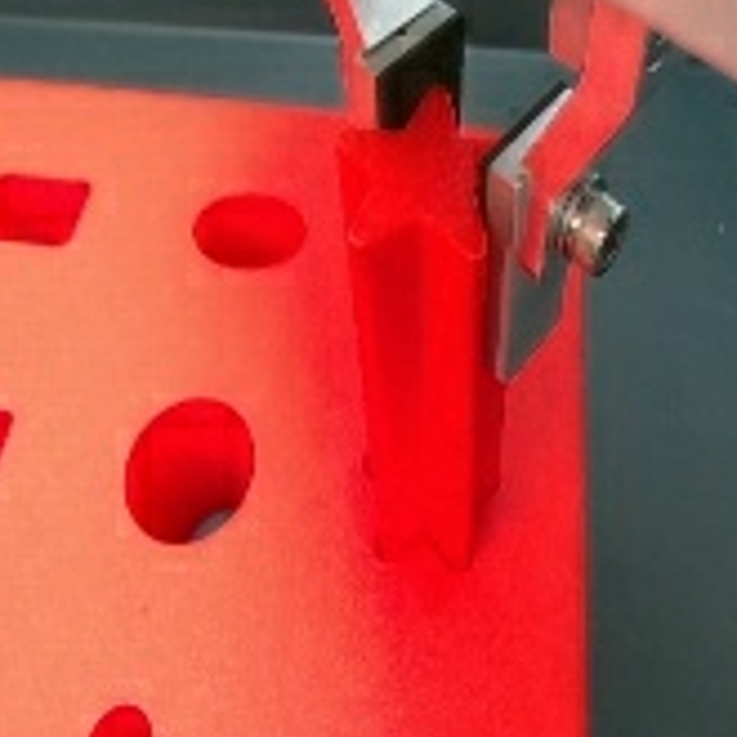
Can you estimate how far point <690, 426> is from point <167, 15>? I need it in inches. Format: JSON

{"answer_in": 11.6}

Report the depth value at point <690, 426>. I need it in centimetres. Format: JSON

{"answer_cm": 24.6}

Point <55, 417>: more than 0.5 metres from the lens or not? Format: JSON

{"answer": false}

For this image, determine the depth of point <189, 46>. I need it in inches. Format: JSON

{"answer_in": 14.4}

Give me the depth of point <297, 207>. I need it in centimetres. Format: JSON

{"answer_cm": 23.6}

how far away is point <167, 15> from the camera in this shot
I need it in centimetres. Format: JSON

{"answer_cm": 37.3}

